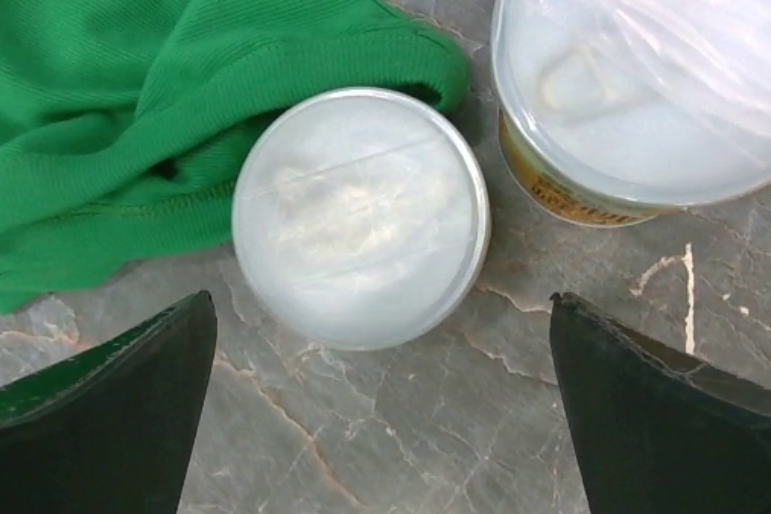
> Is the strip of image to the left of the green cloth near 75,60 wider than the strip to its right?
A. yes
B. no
B
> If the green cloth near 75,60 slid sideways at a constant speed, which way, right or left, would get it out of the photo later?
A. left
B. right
B
